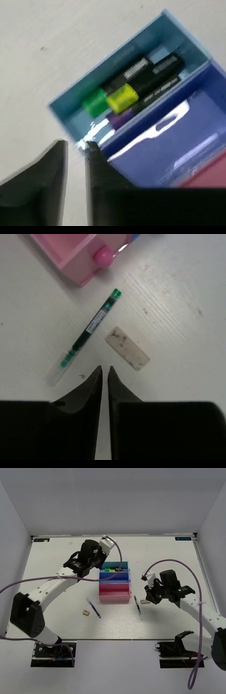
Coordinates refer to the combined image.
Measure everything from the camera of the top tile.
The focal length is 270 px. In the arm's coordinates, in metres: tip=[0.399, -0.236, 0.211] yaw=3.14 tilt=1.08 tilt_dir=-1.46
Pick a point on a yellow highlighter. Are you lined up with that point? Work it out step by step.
Yellow highlighter: at (121, 96)
Where the gripper would land, going straight down: (115, 157)
Gap right in the image ≈ 0.012 m
Gap up in the image ≈ 0.072 m
Image right, in the arm's axes = (cos(yaw), sin(yaw)) = (cos(3.14), sin(3.14)) = (-1.000, 0.002)
Image up, in the arm's axes = (-sin(yaw), cos(yaw)) = (-0.002, -1.000)
Move = gap right * image right + gap up * image up = 0.012 * (-1.000, 0.002) + 0.072 * (-0.002, -1.000) = (-0.012, -0.072) m
New position = tip + move = (0.399, -0.236) + (-0.012, -0.072) = (0.387, -0.308) m
Length of the move = sqrt((-0.012)^2 + (-0.072)^2) = 0.073 m
Lined up (within 0.02 m)? 0.073 >= 0.02, so no
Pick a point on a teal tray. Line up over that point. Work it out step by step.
Teal tray: at (77, 91)
Where the gripper would land, going straight down: (115, 157)
Gap right in the image ≈ -0.037 m
Gap up in the image ≈ 0.076 m
Image right, in the arm's axes = (cos(yaw), sin(yaw)) = (cos(3.14), sin(3.14)) = (-1.000, 0.002)
Image up, in the arm's axes = (-sin(yaw), cos(yaw)) = (-0.002, -1.000)
Move = gap right * image right + gap up * image up = -0.037 * (-1.000, 0.002) + 0.076 * (-0.002, -1.000) = (0.037, -0.076) m
New position = tip + move = (0.399, -0.236) + (0.037, -0.076) = (0.436, -0.312) m
Length of the move = sqrt(0.037^2 + (-0.076)^2) = 0.085 m
Lined up before moving (within 0.02 m)? 0.085 >= 0.02, so no
